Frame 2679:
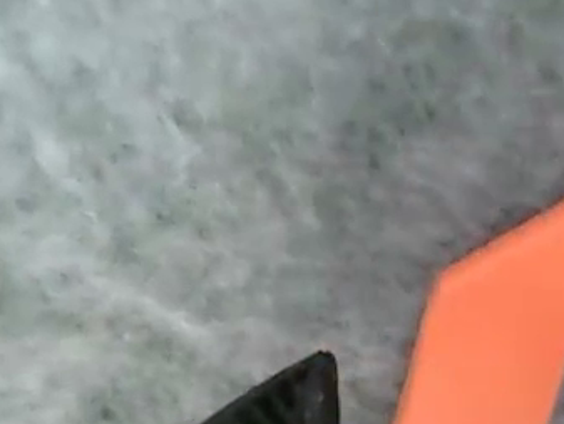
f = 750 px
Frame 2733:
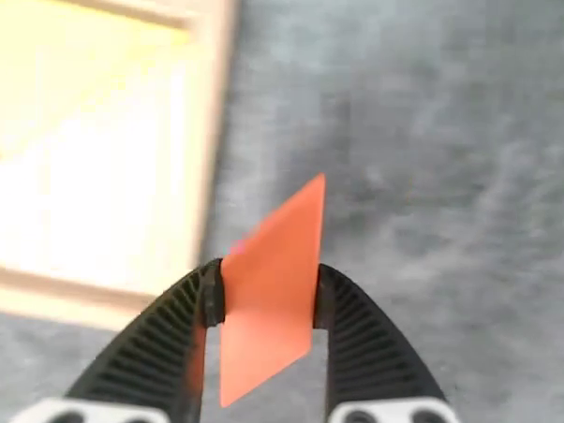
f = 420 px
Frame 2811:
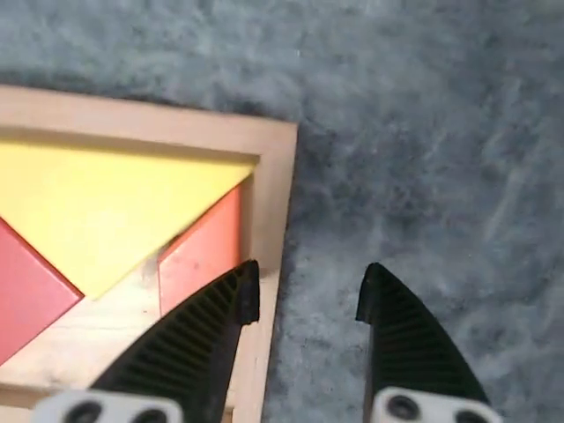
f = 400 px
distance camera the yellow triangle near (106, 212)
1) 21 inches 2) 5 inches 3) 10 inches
2)
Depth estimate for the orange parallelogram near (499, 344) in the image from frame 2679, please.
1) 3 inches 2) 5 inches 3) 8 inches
2)
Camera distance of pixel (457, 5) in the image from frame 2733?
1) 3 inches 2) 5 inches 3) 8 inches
2)
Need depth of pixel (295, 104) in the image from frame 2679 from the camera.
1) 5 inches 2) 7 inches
1)
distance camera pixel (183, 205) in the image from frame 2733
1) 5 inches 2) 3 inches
1)
